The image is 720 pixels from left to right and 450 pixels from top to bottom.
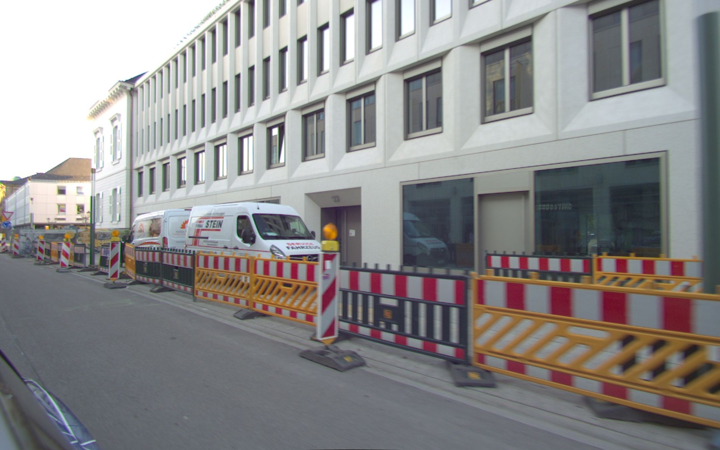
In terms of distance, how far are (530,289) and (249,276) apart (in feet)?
21.7

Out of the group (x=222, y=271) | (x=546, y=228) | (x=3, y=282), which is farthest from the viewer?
(x=3, y=282)

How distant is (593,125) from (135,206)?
30792 mm

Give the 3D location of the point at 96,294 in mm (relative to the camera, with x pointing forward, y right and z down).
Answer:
(9690, -6690, 1775)

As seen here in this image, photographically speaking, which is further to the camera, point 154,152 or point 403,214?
point 154,152

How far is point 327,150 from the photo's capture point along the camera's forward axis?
56.4 ft

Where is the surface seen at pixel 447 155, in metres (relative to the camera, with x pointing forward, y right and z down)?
(10.56, 2.63, -1.87)

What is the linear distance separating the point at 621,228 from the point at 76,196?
298 feet

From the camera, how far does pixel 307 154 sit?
15720mm

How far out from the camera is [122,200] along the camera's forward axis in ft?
99.1

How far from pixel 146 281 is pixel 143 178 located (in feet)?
69.1

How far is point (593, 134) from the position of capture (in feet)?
26.8

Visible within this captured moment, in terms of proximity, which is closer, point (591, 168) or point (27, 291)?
point (591, 168)

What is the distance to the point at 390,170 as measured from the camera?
39.3ft

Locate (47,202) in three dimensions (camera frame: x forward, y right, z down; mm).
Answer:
(72885, -59912, -4001)

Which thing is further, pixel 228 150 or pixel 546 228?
pixel 228 150

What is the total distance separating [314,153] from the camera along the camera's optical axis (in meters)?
15.1

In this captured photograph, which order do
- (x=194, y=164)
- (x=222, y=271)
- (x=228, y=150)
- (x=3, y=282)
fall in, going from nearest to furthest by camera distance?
(x=222, y=271), (x=3, y=282), (x=228, y=150), (x=194, y=164)

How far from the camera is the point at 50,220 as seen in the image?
73040mm

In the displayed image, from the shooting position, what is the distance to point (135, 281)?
11127 millimetres

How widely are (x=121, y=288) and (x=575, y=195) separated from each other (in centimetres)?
1206

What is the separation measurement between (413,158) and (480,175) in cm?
227

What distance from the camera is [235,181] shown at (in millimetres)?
18997
